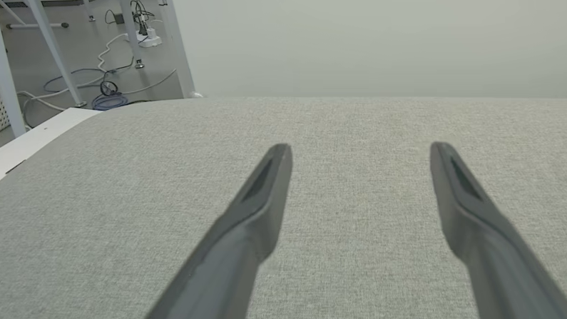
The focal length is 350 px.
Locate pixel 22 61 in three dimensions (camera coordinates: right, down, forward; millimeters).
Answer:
(-1271, -485, 1872)

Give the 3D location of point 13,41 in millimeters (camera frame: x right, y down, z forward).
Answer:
(-1539, -683, 2184)

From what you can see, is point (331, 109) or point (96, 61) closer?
point (331, 109)

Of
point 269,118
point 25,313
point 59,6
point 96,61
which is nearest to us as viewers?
point 25,313

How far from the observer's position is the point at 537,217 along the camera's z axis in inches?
9.21

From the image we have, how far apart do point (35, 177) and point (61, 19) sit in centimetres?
260.1

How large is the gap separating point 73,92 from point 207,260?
58.16 inches

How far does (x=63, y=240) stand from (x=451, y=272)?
0.281 meters

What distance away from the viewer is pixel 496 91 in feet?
2.078

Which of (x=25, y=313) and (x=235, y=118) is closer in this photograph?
(x=25, y=313)

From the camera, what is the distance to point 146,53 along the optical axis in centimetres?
182.0

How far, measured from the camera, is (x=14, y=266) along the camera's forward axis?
28.1 centimetres

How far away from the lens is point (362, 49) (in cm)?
63.8

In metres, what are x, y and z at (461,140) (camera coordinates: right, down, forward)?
(0.175, -0.018, 0.320)

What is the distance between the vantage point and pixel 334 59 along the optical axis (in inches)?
26.10

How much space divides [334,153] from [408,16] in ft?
1.310

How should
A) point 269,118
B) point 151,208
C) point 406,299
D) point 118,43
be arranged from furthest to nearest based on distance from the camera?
1. point 118,43
2. point 269,118
3. point 151,208
4. point 406,299

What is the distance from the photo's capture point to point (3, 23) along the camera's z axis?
2377 millimetres

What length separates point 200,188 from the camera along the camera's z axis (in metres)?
0.314

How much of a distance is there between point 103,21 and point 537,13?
2513 mm

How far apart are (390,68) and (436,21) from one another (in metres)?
0.122

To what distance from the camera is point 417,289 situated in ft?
0.688
